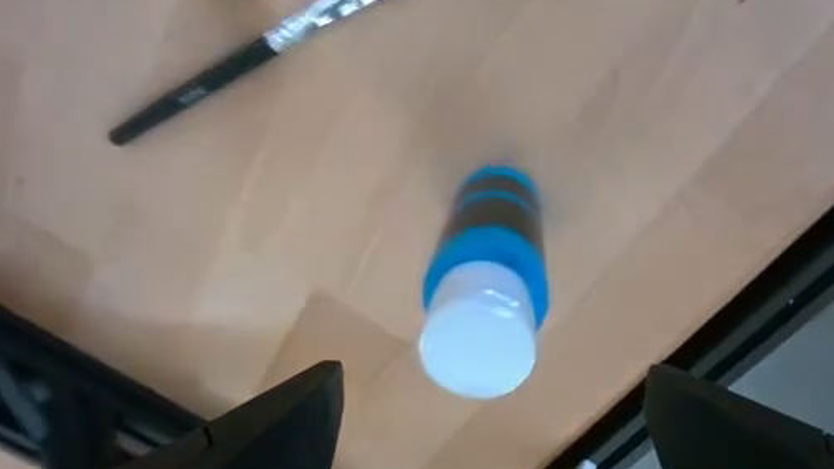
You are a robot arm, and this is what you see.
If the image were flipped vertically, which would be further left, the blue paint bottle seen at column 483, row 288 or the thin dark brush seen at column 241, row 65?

the thin dark brush

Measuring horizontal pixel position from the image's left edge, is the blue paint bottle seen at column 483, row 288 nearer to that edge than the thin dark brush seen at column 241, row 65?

no

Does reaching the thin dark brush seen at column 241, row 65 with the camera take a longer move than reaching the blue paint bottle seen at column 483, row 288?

yes

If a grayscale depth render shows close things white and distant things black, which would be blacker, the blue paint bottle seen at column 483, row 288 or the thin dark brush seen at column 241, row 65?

the thin dark brush

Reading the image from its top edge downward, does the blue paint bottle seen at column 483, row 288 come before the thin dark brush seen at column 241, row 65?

no

